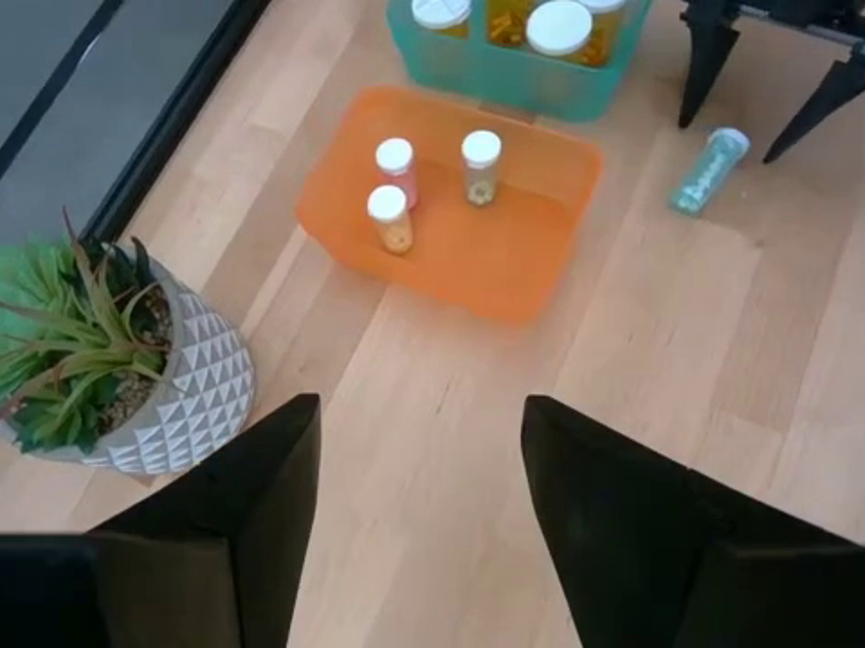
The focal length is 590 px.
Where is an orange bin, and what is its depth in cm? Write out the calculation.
Location: (483, 261)
Edge pixels: (326, 152), (571, 243)
Size in pixels = sqrt((571 - 326)^2 + (243 - 152)^2) = 261 px
Physical size ≈ 19.5 cm
Distance = focal length * physical size / size in pixels = 590 * 19.5 / 261 = 44.1 cm
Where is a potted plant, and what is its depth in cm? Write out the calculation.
Location: (103, 360)
Edge pixels: (17, 442), (170, 276)
Size in pixels = sqrt((170 - 17)^2 + (442 - 276)^2) = 226 px
Physical size ≈ 12.2 cm
Distance = focal length * physical size / size in pixels = 590 * 12.2 / 226 = 31.8 cm
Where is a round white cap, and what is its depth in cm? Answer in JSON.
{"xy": [388, 198], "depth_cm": 40.4}
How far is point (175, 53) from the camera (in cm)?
174.5
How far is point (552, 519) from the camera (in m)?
0.090
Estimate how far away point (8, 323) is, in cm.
31.1
